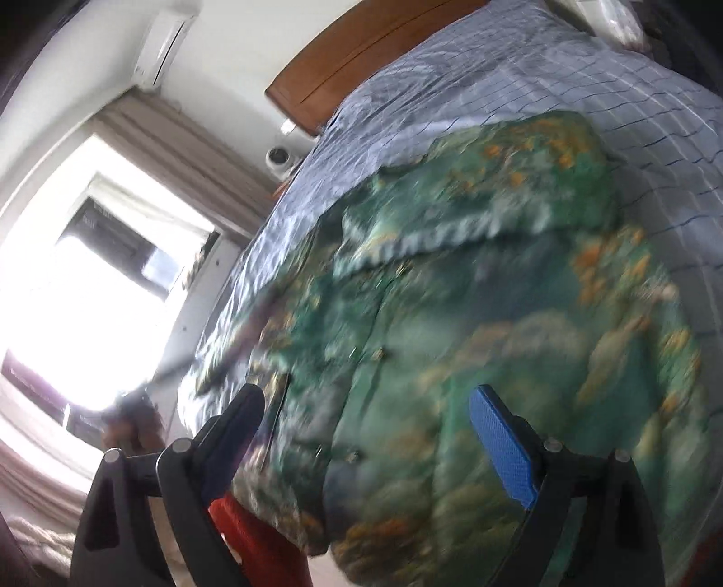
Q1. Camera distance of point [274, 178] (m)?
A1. Approximately 2.374 m.

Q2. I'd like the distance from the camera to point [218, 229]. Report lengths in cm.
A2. I'd estimate 211.7 cm.

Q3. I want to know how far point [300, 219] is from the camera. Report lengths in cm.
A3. It's about 72.5 cm away.

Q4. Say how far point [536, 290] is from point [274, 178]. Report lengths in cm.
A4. It's about 272.7 cm.

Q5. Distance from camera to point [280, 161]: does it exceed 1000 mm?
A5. Yes

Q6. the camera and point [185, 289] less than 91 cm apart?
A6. No

